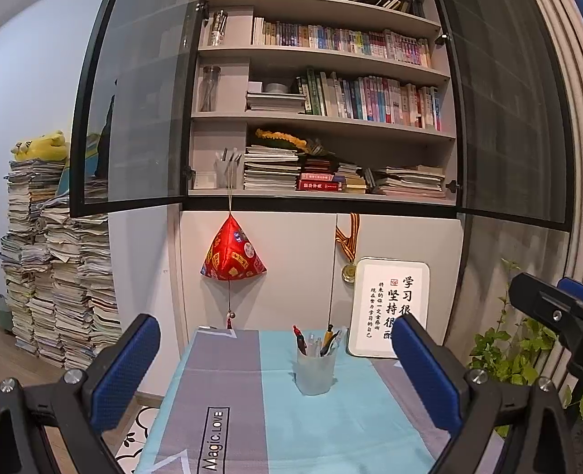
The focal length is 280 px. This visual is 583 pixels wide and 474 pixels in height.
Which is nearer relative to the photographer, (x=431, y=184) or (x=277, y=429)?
(x=277, y=429)

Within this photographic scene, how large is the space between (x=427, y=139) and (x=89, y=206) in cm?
117.6

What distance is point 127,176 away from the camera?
52.6cm

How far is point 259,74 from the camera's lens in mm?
1007

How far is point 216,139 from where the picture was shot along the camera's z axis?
3.024 ft

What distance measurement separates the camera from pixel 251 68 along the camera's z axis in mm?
938

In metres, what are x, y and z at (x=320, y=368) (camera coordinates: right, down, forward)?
(0.055, 0.237, 0.464)

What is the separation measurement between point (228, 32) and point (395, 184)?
89.5cm

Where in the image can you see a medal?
(349, 273)

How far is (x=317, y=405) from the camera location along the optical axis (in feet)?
1.451

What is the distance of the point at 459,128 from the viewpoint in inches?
35.18

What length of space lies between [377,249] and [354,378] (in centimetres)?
50.8

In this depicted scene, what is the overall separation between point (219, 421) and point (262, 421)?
0.072 meters

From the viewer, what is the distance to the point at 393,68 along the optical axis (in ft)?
2.971

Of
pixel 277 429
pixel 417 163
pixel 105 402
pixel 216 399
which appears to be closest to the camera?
pixel 105 402

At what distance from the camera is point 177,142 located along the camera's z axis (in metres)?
0.809

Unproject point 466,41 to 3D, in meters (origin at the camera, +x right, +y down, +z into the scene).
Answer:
(0.718, -0.780, 0.742)

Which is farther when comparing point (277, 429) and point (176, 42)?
point (176, 42)
